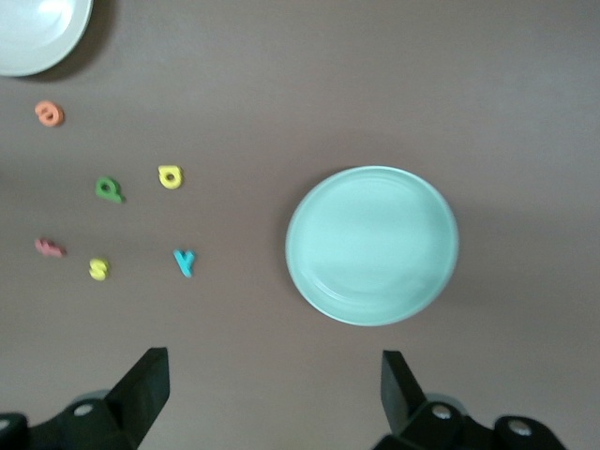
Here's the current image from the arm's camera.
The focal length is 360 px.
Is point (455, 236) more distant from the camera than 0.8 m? No
